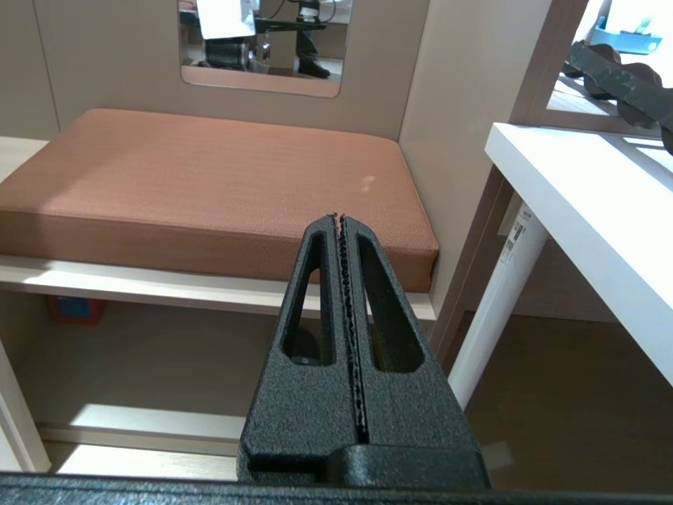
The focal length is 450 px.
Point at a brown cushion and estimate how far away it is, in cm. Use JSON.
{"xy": [207, 182], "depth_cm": 75.0}
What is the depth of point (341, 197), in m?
0.751
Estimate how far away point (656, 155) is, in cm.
44.7
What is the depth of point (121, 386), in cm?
93.8
